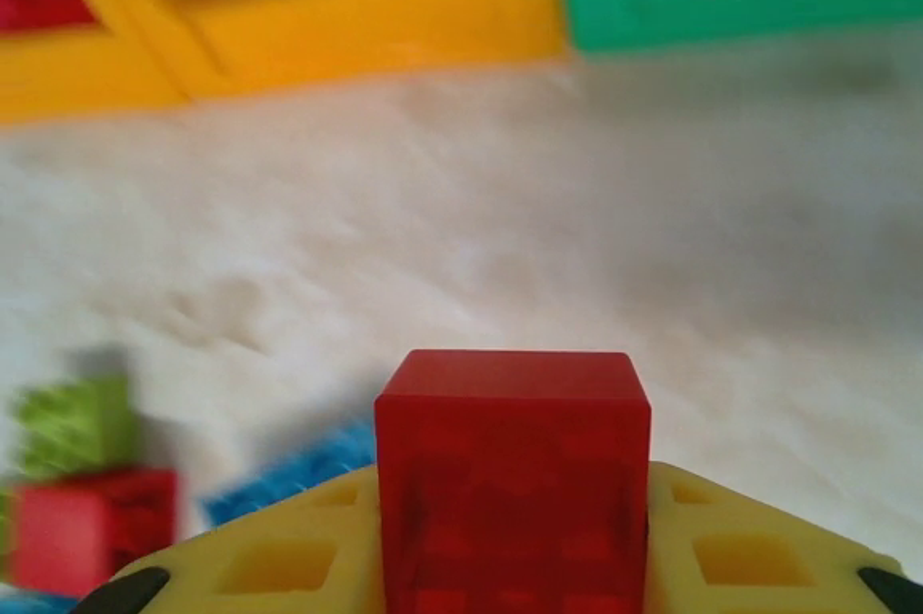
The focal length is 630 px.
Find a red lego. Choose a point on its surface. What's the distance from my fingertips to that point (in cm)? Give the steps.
Where the fingertips would meet: at (515, 500), depth ≈ 9.3 cm
Red lego: at (513, 455), depth ≈ 7.3 cm
Ahead = object depth - fingertip depth = 7.3 - 9.3 = -2.0 cm
Right of the fingertips ≈ 0.0 cm
Down from the fingertips ≈ -1.3 cm
Distance = √(ahead² + right² + down²) = √((-2.0)² + 0.0² + (-1.3)²) = 2.4 cm
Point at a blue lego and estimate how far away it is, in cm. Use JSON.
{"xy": [345, 448], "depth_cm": 18.3}
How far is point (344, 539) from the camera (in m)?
0.069
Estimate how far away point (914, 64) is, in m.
0.168
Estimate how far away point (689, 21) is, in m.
0.151
